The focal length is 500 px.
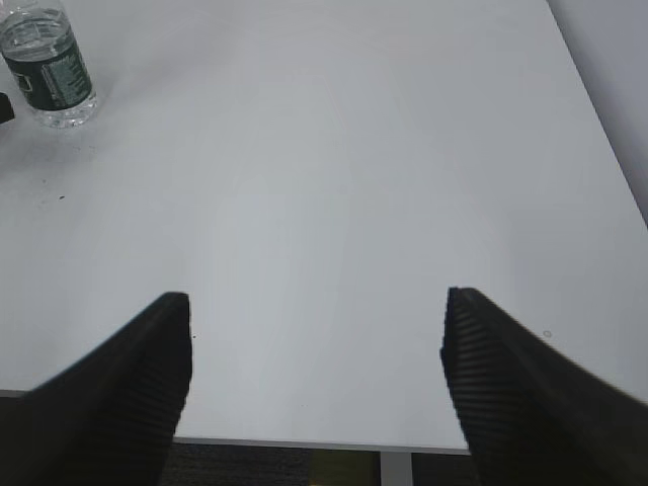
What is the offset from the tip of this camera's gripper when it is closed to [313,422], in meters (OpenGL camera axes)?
(-0.007, -0.105, -0.208)

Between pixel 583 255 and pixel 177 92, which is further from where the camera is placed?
pixel 177 92

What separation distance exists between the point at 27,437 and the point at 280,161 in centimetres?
40.6

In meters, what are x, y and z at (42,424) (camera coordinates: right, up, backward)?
(-0.039, -0.027, -0.068)

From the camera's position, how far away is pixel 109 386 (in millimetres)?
79

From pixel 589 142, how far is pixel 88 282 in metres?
0.480

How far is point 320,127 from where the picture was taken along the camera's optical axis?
1.615 ft

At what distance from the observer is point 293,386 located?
342mm

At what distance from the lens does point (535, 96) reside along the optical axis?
54.3 cm

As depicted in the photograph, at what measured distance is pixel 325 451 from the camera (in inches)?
13.88

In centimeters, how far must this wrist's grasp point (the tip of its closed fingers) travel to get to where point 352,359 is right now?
24.6

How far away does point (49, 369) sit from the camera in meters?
0.337

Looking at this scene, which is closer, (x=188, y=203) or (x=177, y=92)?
(x=188, y=203)

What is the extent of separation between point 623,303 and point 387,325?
0.193 meters

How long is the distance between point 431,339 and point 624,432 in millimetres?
312

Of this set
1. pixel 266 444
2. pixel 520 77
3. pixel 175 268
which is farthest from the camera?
pixel 520 77

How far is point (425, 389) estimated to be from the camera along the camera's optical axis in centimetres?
34.7

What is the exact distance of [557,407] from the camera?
2.85 inches

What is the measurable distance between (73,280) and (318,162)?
0.226 m

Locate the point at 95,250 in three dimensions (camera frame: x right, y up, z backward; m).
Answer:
(-0.181, -0.020, -0.393)

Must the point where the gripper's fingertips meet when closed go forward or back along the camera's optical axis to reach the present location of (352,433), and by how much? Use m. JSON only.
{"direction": "forward", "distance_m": 0.206}

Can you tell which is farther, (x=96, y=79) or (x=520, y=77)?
(x=520, y=77)

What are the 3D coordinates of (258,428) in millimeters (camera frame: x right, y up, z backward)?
(-44, -133, -324)

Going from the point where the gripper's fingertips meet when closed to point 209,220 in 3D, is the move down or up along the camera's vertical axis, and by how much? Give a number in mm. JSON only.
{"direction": "up", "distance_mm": 29}

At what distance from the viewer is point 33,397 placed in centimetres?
7.6

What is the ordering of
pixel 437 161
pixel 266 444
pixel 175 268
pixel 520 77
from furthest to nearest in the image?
pixel 520 77 → pixel 437 161 → pixel 175 268 → pixel 266 444

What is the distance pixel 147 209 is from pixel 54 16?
0.559ft
